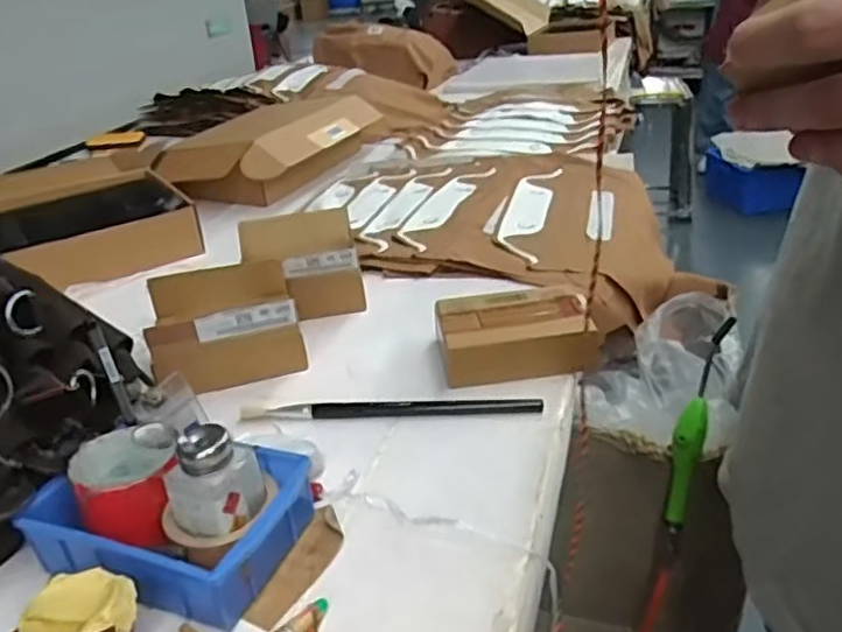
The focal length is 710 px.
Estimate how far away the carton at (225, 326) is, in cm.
80.9
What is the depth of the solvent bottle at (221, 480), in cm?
54.1
